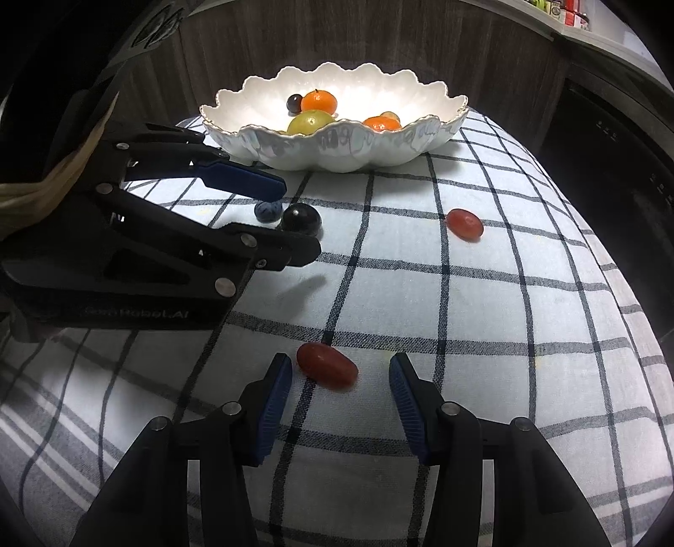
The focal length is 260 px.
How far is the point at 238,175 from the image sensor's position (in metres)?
0.131

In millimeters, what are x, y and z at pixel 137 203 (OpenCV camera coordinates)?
(-69, -30, 65)

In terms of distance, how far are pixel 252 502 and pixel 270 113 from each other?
1.293 feet

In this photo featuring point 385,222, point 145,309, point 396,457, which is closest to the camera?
point 145,309

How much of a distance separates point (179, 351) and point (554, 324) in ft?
0.789

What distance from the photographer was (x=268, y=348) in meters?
0.132

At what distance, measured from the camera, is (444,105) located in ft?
0.746

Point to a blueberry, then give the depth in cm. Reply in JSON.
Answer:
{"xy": [268, 211], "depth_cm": 18.2}

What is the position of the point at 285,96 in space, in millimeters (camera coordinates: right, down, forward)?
(-78, -277, 290)

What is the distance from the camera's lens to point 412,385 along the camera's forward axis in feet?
0.296

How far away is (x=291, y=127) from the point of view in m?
0.193

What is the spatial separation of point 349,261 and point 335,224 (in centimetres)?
3.7

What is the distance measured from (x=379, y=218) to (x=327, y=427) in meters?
0.145

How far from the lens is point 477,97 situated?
0.460 metres

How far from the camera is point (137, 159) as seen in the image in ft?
0.278

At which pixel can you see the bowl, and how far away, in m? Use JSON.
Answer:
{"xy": [337, 147], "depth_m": 0.159}

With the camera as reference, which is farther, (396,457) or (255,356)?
(255,356)

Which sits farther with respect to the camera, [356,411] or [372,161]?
[372,161]

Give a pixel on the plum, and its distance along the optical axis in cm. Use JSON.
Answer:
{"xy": [300, 219], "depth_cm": 16.0}

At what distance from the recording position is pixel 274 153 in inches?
6.64
